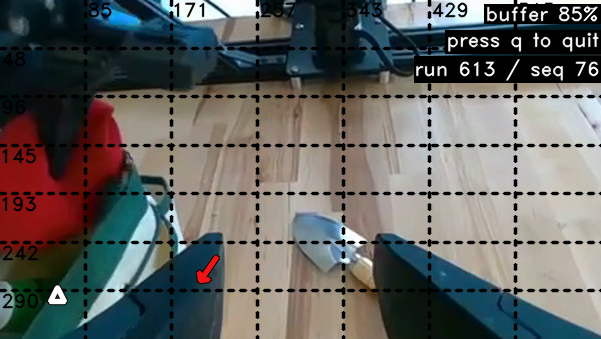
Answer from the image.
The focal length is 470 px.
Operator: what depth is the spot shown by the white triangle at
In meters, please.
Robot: 0.227 meters
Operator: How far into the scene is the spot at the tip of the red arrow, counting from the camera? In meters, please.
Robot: 0.078 meters
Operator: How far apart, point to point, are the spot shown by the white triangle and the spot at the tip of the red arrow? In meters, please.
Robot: 0.189 meters
